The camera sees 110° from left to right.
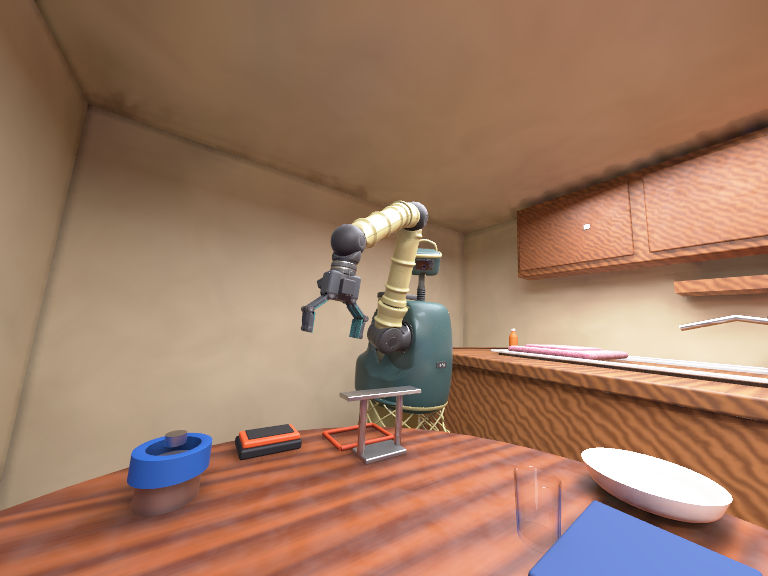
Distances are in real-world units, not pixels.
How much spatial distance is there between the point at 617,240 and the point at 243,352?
2.697 meters

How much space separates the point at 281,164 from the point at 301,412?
192.1 centimetres

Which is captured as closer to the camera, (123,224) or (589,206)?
(123,224)

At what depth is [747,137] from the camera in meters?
1.459

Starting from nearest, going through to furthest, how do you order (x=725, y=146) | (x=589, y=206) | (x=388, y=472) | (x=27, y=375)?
(x=388, y=472), (x=27, y=375), (x=725, y=146), (x=589, y=206)

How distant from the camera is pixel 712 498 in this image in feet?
1.636

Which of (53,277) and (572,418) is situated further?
(53,277)

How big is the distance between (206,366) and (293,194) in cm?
141.9

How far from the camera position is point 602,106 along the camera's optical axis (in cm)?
142.4

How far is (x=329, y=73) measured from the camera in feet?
4.321

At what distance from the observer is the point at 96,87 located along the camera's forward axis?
1470 mm

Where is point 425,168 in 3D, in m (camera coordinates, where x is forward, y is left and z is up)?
(2.053, -0.313, 0.901)

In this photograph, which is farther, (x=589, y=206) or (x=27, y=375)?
(x=589, y=206)

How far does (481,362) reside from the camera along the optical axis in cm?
140.3

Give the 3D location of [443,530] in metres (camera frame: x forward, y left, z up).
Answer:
(0.428, -0.093, -0.381)

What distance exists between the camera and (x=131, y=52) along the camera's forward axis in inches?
49.72

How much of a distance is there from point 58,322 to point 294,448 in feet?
5.624

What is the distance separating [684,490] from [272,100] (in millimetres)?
2104

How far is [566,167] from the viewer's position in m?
1.953

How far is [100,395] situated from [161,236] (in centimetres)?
96.1

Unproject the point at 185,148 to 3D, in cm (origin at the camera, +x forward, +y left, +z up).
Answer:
(183.9, 134.0, 94.2)

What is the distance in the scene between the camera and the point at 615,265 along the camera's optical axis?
6.128 ft

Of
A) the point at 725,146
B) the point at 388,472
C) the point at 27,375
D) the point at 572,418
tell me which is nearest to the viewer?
the point at 388,472
